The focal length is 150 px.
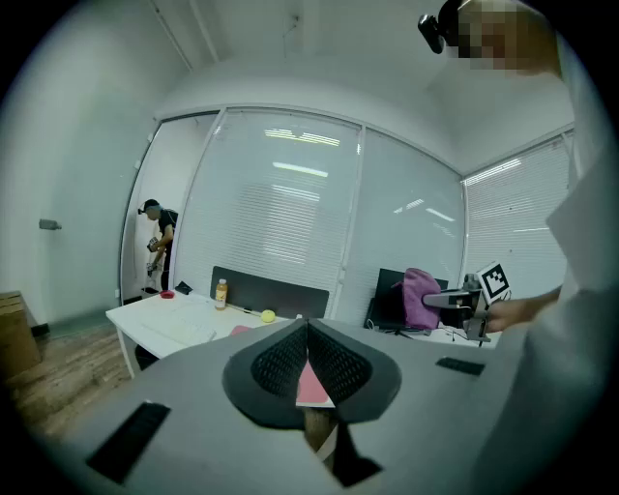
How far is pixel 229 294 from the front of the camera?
88.3 centimetres

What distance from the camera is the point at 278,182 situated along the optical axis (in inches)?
37.60

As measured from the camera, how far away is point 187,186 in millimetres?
897

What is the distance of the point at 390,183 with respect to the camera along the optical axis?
1.001m

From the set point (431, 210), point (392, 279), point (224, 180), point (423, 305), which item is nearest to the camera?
point (423, 305)

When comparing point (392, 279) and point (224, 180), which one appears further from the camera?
point (224, 180)

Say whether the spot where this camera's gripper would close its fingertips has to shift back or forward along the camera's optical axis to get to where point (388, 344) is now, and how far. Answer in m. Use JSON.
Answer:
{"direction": "back", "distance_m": 0.045}

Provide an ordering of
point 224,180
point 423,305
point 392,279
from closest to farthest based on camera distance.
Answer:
point 423,305, point 392,279, point 224,180

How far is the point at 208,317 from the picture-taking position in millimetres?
673

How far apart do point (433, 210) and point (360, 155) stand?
0.796m

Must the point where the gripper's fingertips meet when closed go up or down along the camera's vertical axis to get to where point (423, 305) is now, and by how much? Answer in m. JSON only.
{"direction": "down", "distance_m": 0.075}

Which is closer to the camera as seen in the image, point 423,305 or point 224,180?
point 423,305

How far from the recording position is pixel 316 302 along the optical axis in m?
0.905

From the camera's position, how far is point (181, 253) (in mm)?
898

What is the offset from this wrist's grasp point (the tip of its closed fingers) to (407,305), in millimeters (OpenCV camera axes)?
(223, 80, 174)

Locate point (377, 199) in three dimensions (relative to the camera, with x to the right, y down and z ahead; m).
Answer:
(0.524, -0.359, 0.989)

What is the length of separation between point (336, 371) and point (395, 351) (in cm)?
3.7

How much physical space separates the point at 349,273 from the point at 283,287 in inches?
17.53

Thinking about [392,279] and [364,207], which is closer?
[392,279]

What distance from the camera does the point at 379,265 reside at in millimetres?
972

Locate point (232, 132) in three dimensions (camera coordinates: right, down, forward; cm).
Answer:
(-61.5, -95.8, 94.8)

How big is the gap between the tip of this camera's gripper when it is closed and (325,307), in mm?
875

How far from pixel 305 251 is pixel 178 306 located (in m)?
0.854

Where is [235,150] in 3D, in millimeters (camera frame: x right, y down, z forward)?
(-553, -762, 945)

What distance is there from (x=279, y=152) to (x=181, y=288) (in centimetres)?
121.6

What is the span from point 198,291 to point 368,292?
1223 millimetres

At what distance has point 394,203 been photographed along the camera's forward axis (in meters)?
0.996
